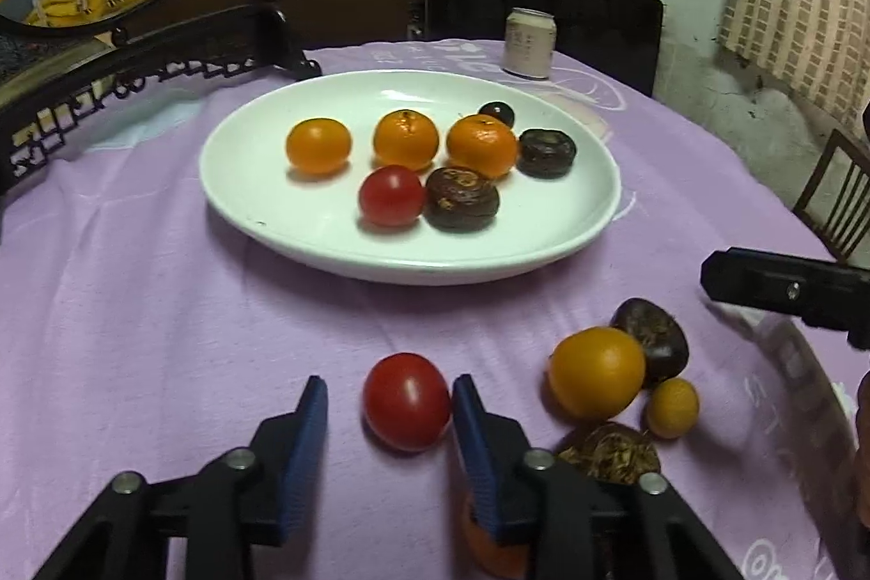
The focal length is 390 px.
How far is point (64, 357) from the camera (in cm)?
14.3
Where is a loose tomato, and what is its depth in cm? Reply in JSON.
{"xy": [406, 401], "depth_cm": 11.5}
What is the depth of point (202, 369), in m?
0.15
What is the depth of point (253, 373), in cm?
14.7
